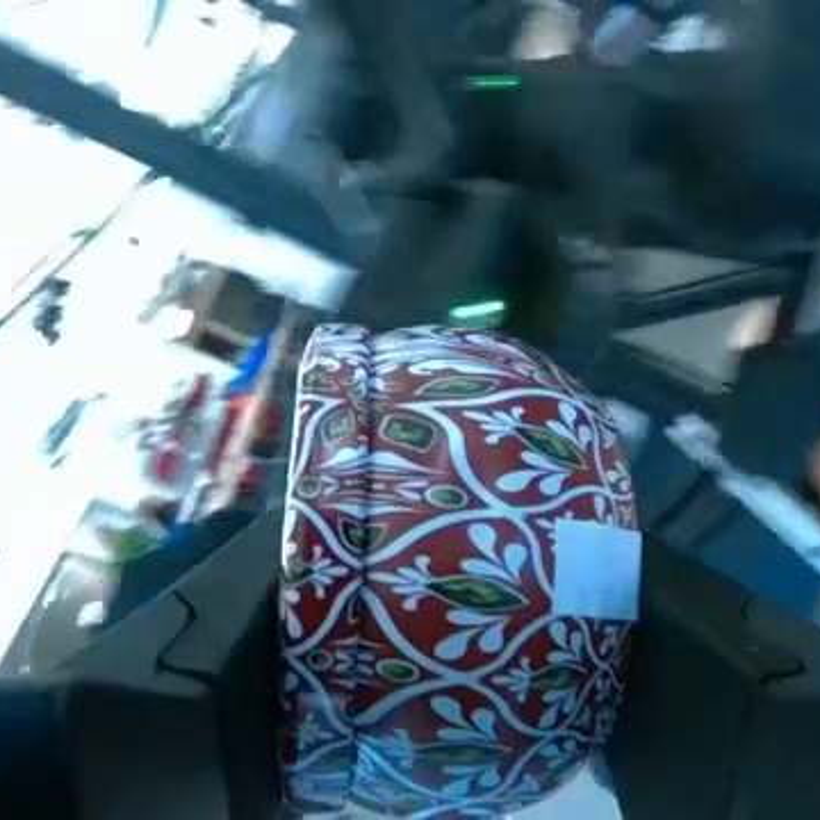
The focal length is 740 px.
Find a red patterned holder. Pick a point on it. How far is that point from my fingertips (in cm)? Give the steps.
Where the fingertips would meet: at (445, 532), depth ≈ 10.9 cm
Red patterned holder: at (458, 559), depth ≈ 7.5 cm
Forward = object depth - fingertip depth = 7.5 - 10.9 = -3.4 cm
Right of the fingertips ≈ -0.2 cm
Down from the fingertips ≈ -0.3 cm
Total distance = sqrt(forward^2 + right^2 + down^2) = sqrt((-3.4)^2 + (-0.2)^2 + (-0.3)^2) = 3.4 cm
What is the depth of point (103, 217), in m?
3.661
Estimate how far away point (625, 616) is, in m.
0.078
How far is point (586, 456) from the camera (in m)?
0.086
